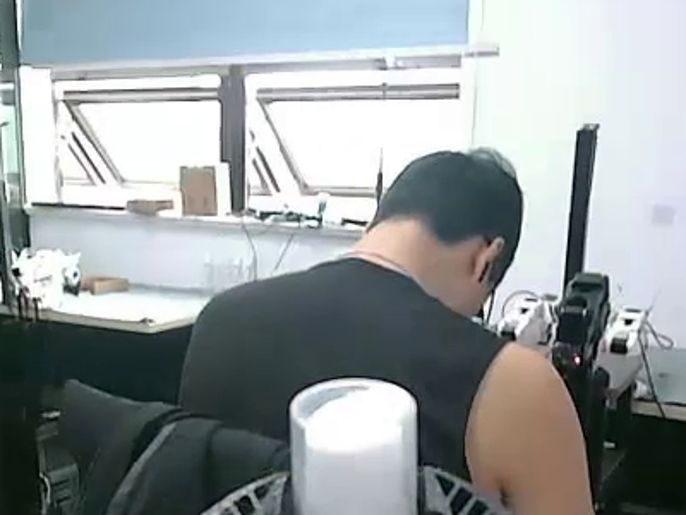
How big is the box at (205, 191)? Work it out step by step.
Actual span ~ 13.5 cm
Edge pixels: (204, 166), (206, 214)
Span in pixels = sqrt((206 - 204)**2 + (214 - 166)**2) = 48 px
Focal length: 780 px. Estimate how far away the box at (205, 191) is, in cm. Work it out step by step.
Depth = focal length * actual span / span in pixels = 780 * 13.5 / 48 = 219.4 cm
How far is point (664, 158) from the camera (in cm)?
163.6
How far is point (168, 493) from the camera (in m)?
0.646
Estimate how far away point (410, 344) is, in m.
0.730
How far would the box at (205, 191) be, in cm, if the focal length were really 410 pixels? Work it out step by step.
Depth = focal length * actual span / span in pixels = 410 * 13.5 / 48 = 115.3 cm
